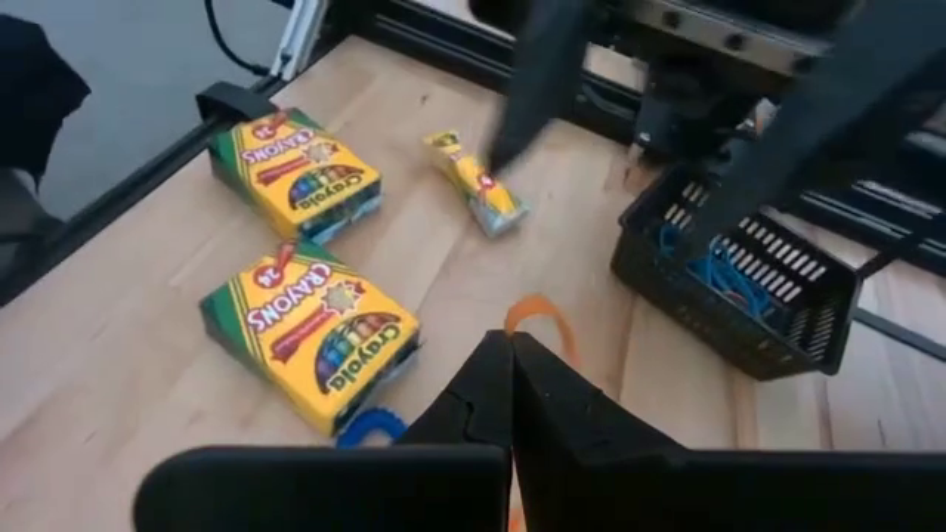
Compared to 5 centimetres, is the box at pixel (300, 318) wider? True or false?
true
What depth does the camera see the black bin at pixel (779, 345) at?
approximately 28.9 centimetres
